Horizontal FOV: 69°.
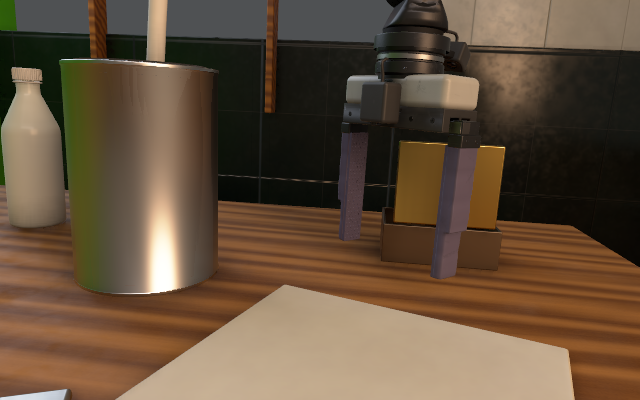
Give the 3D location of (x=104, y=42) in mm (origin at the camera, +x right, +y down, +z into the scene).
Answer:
(-987, -721, 2135)

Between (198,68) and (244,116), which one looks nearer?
(198,68)

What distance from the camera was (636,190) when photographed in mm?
2005

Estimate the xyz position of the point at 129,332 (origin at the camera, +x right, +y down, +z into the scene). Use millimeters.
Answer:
(-142, 99, 349)

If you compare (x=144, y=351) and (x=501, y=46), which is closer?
(x=144, y=351)

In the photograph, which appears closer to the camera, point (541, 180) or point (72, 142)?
point (72, 142)

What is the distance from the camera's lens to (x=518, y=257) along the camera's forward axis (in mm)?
572

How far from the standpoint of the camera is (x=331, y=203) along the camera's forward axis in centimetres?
217.3

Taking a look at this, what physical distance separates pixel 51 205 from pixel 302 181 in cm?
159.1

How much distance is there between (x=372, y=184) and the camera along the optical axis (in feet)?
6.999

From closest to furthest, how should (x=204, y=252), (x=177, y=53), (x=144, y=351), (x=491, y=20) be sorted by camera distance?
(x=144, y=351) → (x=204, y=252) → (x=491, y=20) → (x=177, y=53)

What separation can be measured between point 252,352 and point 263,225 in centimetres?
35.4

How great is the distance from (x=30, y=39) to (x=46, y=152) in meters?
2.015

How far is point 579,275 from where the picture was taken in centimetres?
51.8

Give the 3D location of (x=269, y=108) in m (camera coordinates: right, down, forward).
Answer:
(-0.221, -0.400, 2.039)

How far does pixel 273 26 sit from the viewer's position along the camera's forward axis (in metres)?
1.973

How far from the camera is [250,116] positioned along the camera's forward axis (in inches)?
84.13

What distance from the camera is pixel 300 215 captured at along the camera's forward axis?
2.403ft

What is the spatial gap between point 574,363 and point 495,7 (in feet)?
6.318

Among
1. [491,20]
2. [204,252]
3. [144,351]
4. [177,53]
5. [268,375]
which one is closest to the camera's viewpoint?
[268,375]

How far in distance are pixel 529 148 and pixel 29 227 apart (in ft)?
6.346

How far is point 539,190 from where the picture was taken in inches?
80.80

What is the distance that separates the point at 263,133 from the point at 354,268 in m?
1.708
